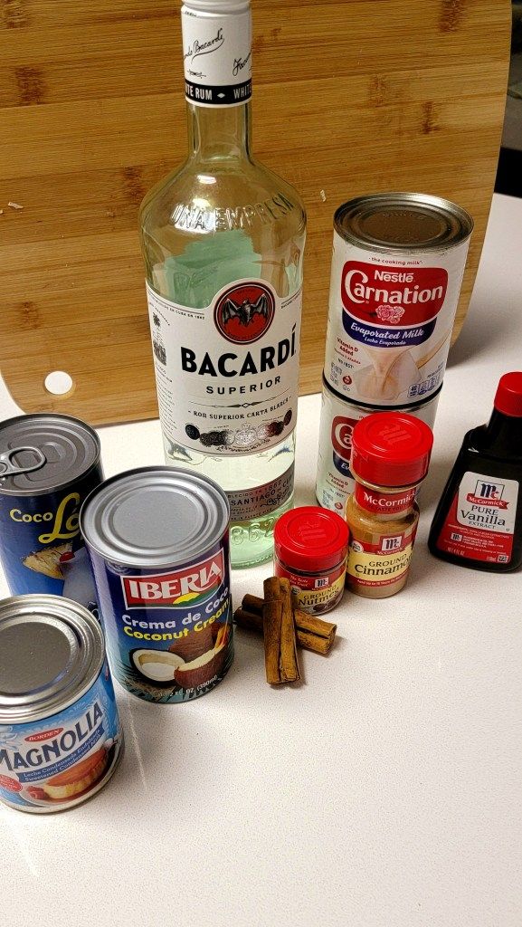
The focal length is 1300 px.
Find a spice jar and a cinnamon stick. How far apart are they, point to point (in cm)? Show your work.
Spice jar: pixel (384, 501), depth: about 70.1 cm
Cinnamon stick: pixel (279, 632), depth: about 70.1 cm
Difference across the image: about 9.1 cm
Depth difference = 70.1 - 70.1 = 0.0 cm
Total distance = sqrt(difference across the image^2 + depth difference^2) = sqrt(9.1^2 + 0.0^2) = 9.1 cm
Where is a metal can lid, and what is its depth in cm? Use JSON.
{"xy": [154, 516], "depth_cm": 65.5}
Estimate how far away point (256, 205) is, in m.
0.70
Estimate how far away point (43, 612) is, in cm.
63.2
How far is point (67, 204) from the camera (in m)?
0.78
